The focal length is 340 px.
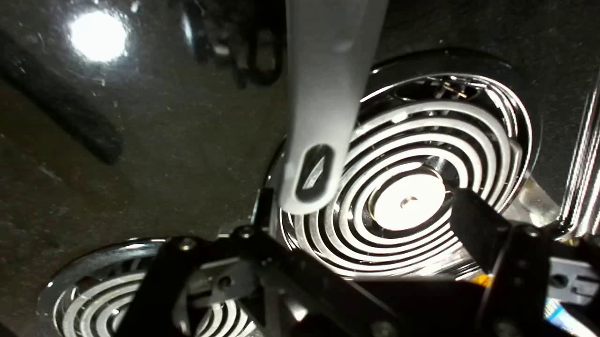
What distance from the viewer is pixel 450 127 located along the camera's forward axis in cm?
23.9

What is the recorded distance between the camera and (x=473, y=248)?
0.472 feet

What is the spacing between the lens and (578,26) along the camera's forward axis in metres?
0.227

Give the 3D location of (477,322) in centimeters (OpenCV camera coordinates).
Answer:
(3.9, 3.4, 7.7)

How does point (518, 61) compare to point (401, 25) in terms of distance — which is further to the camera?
point (518, 61)

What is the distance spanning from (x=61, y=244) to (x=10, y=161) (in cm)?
7.1

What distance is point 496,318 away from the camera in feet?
0.236

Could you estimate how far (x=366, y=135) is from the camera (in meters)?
0.229

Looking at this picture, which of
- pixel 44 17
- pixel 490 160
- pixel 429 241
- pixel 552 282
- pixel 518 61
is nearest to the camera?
pixel 552 282

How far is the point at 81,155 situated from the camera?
0.671 ft

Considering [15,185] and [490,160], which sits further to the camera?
[490,160]

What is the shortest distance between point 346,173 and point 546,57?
0.158 m

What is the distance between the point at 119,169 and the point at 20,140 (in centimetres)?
5.1

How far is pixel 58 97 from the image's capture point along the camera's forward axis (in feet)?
0.598

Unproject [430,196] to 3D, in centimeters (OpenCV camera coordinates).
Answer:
(10.3, 2.2, 27.9)

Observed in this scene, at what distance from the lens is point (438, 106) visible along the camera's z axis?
22.6 cm

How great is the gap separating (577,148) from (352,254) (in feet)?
0.724

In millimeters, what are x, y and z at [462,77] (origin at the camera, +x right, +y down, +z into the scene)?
(105, -60, 225)

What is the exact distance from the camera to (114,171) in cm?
21.6

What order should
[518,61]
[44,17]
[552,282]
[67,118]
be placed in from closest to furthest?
[552,282] < [44,17] < [67,118] < [518,61]

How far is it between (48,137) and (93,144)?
0.022 metres

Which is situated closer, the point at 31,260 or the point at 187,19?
the point at 187,19

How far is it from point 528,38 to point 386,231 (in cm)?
17.5
